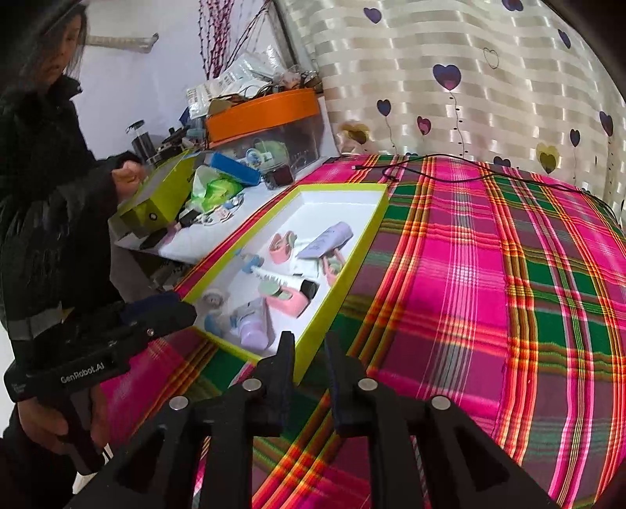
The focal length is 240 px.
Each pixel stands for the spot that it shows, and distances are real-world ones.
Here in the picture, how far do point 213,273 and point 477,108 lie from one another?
607mm

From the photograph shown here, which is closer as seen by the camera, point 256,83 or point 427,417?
point 427,417

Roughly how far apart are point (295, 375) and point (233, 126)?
0.58 metres

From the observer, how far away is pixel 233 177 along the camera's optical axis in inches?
21.45

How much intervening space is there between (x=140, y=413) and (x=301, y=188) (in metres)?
0.39

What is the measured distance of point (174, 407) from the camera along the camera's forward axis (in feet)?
0.20

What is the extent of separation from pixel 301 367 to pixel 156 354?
0.605 feet

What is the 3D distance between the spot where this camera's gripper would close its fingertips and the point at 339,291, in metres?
0.08

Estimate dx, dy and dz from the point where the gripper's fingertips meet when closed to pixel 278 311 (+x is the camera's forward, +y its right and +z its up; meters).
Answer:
(0.099, -0.032, 0.002)

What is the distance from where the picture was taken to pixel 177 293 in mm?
200

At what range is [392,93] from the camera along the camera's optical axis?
0.43 meters

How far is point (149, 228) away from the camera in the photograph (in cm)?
52.4

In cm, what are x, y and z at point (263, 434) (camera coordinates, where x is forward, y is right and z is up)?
(6.6, -1.6, -5.3)

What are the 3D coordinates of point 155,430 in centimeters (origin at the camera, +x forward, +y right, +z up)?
(5.0, -4.7, -4.7)

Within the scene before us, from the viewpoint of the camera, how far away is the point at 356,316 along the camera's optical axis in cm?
20.6

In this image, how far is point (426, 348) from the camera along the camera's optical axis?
0.536 ft

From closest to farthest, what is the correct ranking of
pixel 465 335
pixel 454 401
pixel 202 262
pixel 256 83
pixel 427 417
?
pixel 427 417 < pixel 454 401 < pixel 465 335 < pixel 202 262 < pixel 256 83

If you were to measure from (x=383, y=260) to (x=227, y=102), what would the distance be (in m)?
0.51

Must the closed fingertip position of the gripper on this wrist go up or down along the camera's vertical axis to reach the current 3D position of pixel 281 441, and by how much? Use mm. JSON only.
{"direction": "down", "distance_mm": 80}

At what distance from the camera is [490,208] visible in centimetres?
27.2

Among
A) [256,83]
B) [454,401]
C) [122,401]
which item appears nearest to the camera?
[454,401]

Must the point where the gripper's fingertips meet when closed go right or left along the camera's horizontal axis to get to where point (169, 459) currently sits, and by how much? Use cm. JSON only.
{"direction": "left", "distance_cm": 3.8}

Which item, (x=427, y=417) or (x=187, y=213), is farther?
(x=187, y=213)

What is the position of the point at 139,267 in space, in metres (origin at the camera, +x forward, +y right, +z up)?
(0.846, -0.738, 0.033)

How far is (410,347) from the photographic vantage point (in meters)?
0.17

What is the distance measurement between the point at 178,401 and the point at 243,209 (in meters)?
0.46

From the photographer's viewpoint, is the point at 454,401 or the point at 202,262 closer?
the point at 454,401
